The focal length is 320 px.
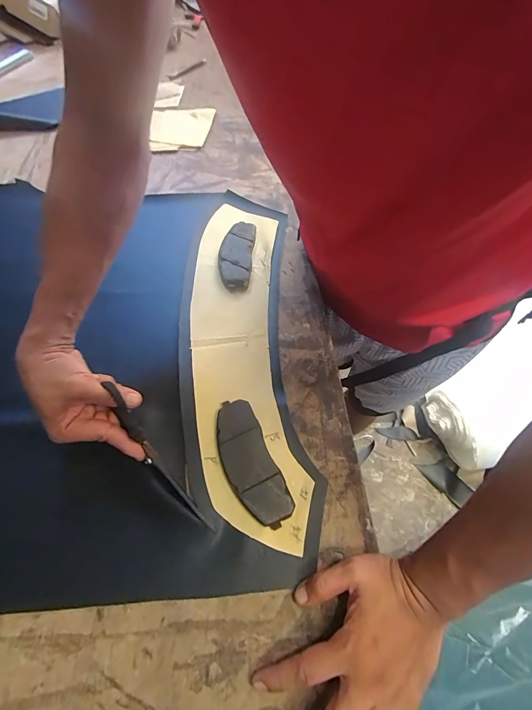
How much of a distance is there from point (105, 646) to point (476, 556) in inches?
12.92

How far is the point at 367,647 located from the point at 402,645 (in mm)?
32

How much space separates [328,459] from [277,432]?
67 millimetres

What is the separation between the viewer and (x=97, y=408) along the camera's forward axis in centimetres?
36.4

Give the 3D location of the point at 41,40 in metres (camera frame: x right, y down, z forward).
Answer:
(-0.687, -0.959, 0.979)

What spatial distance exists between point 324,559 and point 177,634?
0.499 ft

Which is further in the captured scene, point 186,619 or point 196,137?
point 196,137

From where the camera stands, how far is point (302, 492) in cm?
35.3

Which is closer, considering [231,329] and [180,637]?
[180,637]

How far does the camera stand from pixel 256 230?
1.832 feet

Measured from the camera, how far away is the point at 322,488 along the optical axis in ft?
1.163

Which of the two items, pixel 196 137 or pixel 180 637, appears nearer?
pixel 180 637

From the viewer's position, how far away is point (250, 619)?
0.986 feet

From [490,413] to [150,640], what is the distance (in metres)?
1.129

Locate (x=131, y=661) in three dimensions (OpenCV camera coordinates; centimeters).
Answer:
(-12.0, 27.4, 28.6)

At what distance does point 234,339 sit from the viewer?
0.451 meters

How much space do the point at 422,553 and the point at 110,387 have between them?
1.106 feet

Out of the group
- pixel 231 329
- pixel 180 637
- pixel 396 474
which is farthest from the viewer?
pixel 396 474

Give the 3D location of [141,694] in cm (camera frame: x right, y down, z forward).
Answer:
(-10.8, 29.2, 27.6)

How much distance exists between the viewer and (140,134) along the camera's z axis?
31.6 centimetres

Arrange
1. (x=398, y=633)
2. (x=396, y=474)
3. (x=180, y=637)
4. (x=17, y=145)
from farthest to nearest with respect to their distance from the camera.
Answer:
(x=396, y=474)
(x=17, y=145)
(x=180, y=637)
(x=398, y=633)

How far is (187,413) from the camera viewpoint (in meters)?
0.397

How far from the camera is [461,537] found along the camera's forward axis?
0.247 metres
